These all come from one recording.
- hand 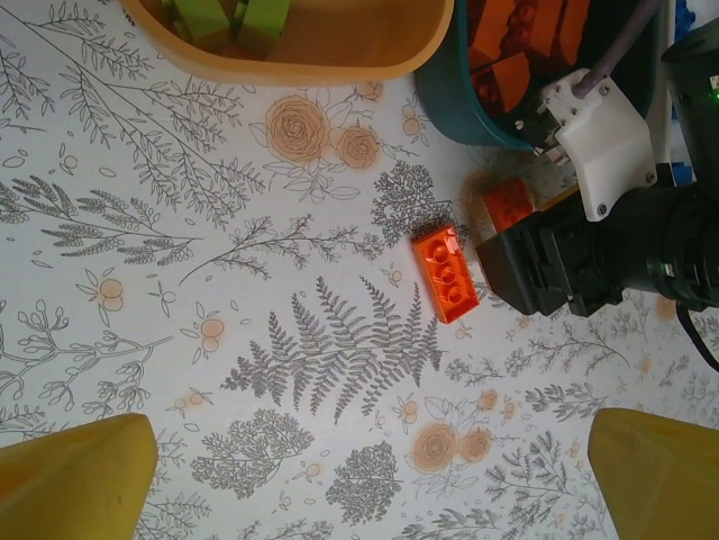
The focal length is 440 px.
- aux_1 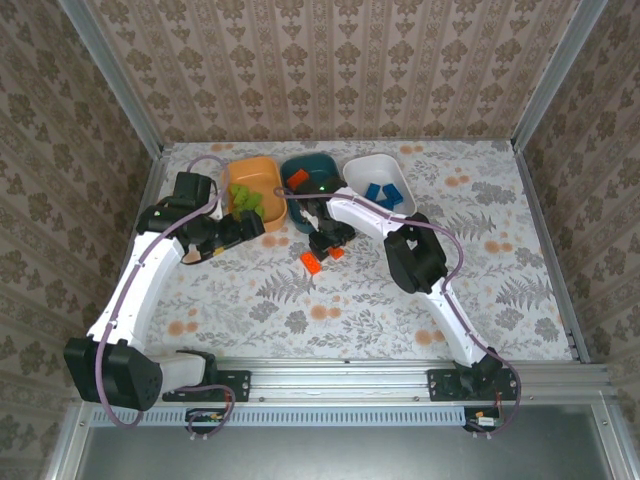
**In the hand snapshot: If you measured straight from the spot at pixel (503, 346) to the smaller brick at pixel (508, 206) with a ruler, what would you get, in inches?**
4.4 in

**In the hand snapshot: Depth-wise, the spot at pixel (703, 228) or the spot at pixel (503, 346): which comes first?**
the spot at pixel (703, 228)

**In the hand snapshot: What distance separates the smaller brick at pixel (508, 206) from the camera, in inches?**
12.8 in

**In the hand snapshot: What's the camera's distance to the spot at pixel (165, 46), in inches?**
7.0 in

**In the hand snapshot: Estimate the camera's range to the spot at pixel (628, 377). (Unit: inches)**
16.8 in

